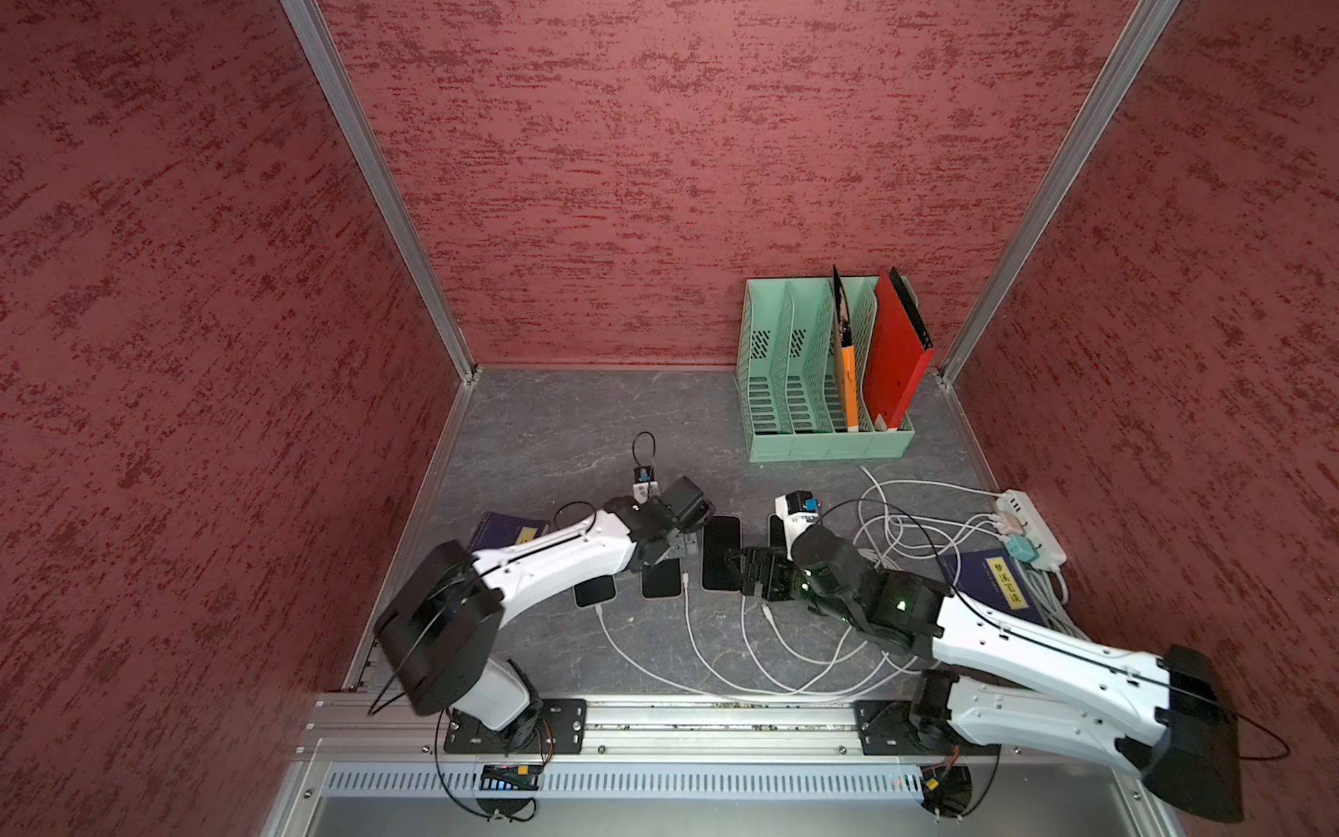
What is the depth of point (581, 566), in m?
0.538
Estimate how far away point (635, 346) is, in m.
1.227
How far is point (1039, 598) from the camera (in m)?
0.898
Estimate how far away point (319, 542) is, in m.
0.771
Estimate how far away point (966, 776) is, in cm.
73.0
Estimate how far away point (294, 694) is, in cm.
72.6
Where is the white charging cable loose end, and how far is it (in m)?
(794, 651), 0.820 m
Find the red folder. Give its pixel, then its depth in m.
(904, 356), 0.861 m
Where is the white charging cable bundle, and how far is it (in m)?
(897, 519), 0.938 m
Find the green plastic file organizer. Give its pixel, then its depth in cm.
(793, 406), 115.5 cm
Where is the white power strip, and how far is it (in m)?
(1050, 554), 0.900 m
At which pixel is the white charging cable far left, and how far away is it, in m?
(625, 657), 0.818 m
